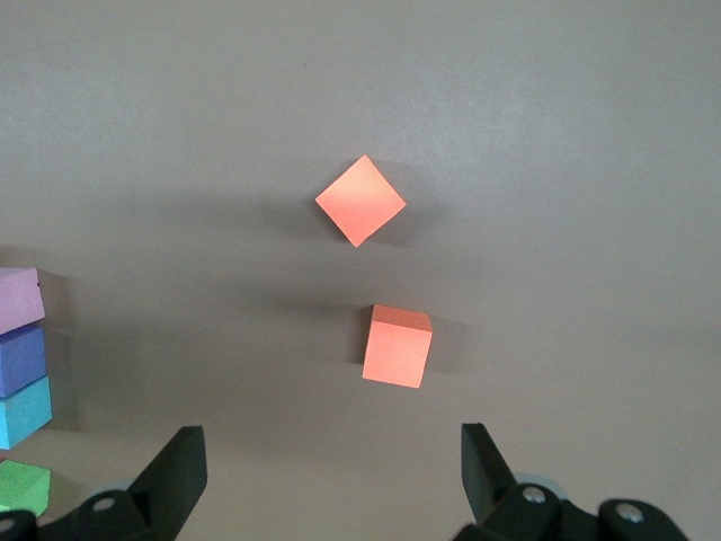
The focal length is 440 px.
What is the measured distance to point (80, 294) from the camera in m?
0.50

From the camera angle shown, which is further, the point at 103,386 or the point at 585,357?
the point at 103,386

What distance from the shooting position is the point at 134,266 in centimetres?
48.7

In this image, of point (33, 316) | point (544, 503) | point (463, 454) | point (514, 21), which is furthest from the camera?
point (33, 316)

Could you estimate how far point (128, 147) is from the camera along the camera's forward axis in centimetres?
45.8

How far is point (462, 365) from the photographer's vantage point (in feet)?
1.61

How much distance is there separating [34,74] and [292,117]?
0.27 meters

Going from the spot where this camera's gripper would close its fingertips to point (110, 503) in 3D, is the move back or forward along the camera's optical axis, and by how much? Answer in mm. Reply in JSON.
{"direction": "back", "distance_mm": 61}

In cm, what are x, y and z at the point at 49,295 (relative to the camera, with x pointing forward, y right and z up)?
(50.2, -36.5, -2.7)

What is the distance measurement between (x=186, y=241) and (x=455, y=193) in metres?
0.29

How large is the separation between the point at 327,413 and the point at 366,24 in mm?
419

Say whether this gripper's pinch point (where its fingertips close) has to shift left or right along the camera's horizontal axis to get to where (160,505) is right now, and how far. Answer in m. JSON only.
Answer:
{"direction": "left", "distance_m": 0.043}

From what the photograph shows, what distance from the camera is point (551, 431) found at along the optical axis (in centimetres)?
50.2

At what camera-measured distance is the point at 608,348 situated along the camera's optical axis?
1.560 feet

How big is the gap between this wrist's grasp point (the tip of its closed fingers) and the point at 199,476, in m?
0.05

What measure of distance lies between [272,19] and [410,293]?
0.31 metres

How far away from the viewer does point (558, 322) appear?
0.47 metres

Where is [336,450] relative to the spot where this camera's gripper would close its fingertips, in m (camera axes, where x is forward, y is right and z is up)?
(0.360, -0.021, -0.155)

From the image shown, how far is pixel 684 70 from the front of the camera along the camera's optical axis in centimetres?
41.1

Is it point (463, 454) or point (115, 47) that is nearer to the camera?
point (463, 454)

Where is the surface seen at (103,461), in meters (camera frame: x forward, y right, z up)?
(0.548, -0.330, -0.240)

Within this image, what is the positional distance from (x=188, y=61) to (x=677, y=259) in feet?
1.78

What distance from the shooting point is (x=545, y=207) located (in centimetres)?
44.6

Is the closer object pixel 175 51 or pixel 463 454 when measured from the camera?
pixel 463 454

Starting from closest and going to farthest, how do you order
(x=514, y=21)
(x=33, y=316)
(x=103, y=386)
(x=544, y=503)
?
(x=544, y=503), (x=514, y=21), (x=33, y=316), (x=103, y=386)

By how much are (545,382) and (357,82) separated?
381 mm

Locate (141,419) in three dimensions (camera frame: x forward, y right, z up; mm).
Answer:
(531, -272, -181)
